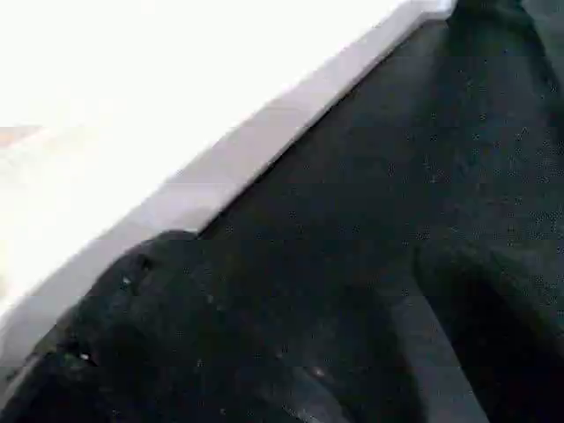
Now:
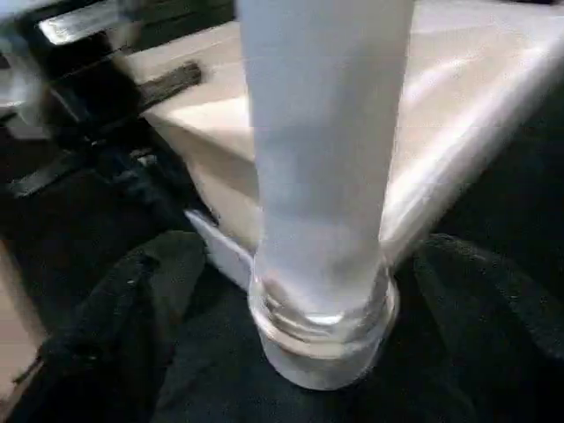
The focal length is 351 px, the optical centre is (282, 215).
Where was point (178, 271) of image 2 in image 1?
on the gripper
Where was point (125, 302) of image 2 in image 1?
on the gripper
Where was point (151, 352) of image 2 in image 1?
on the gripper
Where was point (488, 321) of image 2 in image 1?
on the gripper
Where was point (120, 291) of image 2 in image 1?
on the gripper
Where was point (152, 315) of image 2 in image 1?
on the gripper
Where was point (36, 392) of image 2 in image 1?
on the gripper
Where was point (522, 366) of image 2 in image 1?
on the gripper
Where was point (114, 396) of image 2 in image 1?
on the gripper
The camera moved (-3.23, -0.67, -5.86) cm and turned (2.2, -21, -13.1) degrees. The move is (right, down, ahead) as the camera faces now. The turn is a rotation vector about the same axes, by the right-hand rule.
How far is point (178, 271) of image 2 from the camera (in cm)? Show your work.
Match in image 1: it moves with the camera, so can't triangulate
Depth by eye ≈ 8.6 cm
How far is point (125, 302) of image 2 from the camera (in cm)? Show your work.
Match in image 1: it moves with the camera, so can't triangulate
Depth by eye ≈ 6.9 cm
